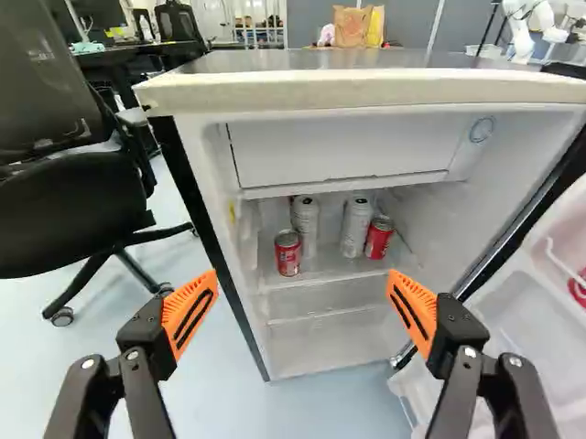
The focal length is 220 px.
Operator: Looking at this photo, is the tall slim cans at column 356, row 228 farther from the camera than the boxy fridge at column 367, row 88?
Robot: yep
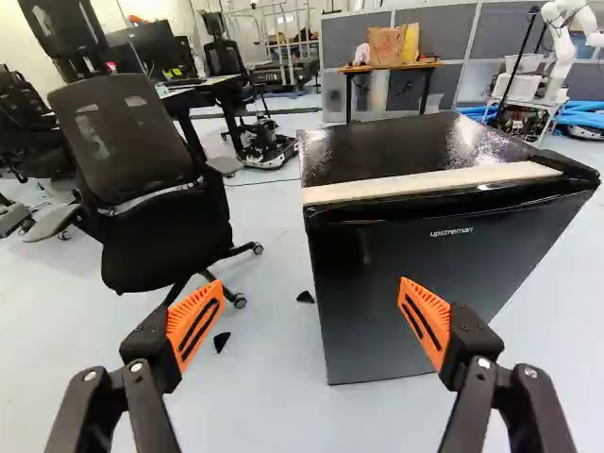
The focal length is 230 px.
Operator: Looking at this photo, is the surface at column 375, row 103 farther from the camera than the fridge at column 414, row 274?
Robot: yep
